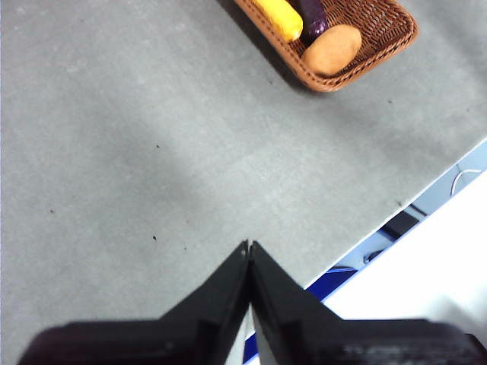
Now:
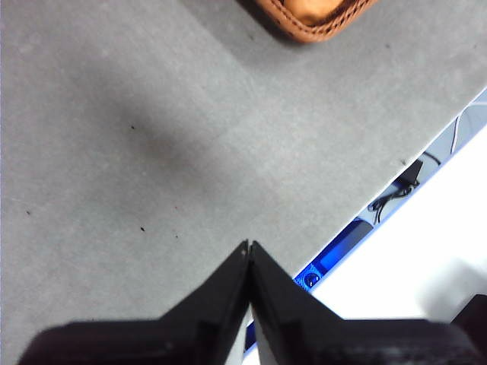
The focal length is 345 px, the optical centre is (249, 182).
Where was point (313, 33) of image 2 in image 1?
[324, 83]
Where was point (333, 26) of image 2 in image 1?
[342, 80]
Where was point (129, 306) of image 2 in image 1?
[133, 309]
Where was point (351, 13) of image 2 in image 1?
[359, 70]
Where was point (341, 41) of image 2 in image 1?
[349, 93]
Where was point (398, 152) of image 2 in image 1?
[395, 194]
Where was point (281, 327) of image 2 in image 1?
on the gripper
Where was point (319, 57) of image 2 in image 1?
[328, 104]
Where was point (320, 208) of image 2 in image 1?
[320, 237]
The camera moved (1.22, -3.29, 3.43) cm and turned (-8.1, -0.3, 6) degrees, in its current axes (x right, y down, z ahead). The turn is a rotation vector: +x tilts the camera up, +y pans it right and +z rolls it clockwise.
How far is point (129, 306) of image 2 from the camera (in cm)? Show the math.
Same point in image 1: (133, 309)
Lens distortion: small
Without the rotation = (133, 309) rotated by (8.1, 0.3, -6) degrees = (151, 267)
Shift in y = 267 - 306 = -39 px
Pixels from centre = 267 - 182 = 85 px
Depth = (focal length · move down - pixels from centre · move ahead) / shift = (345 · (-3.29) - 85 · 3.43) / (-39) = (-1135.05 - 291.55) / (-39) = -1426.6 / (-39) = 36.6 cm
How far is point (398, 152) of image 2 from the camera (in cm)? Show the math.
Same point in image 1: (395, 194)
Lens distortion: small
Without the rotation = (395, 194) rotated by (8.1, 0.3, -6) degrees = (396, 129)
Shift in y = 129 - 152 = -23 px
Pixels from centre = 129 - 182 = -53 px
Depth = (focal length · move down - pixels from centre · move ahead) / shift = (345 · (-3.29) - (-53) · 3.43) / (-23) = (-1135.05 - (-181.79)) / (-23) = -953.26 / (-23) = 41.4 cm
